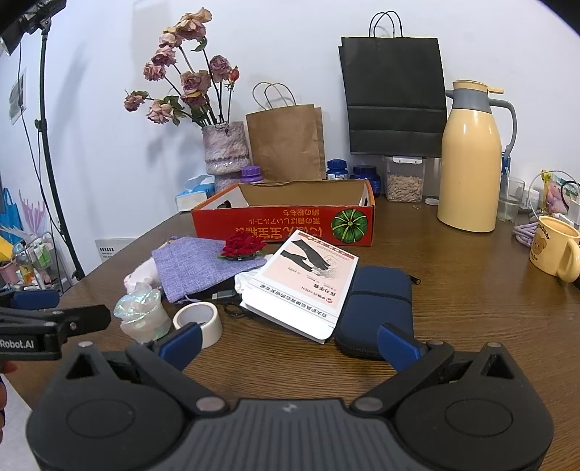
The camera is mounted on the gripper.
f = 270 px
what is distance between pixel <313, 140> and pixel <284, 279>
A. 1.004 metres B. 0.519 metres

B.

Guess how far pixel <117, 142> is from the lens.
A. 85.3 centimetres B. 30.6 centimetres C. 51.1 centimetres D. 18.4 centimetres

A.

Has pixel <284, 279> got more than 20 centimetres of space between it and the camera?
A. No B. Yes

B.

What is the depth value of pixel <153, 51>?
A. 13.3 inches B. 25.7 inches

B.

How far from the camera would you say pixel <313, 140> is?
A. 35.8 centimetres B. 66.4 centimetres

B.

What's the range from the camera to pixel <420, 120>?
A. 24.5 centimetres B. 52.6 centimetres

B.

